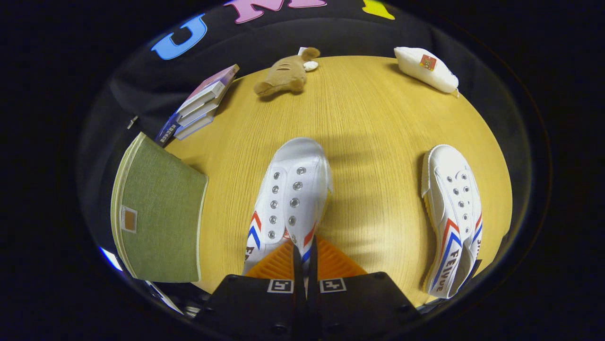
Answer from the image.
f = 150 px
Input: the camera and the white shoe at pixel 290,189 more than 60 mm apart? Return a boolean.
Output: true
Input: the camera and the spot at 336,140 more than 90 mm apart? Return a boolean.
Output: true
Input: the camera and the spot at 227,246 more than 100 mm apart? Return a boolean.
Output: true
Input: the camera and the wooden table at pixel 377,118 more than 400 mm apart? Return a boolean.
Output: false
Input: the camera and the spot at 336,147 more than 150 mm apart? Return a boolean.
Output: true
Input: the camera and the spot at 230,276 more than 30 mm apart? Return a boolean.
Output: true
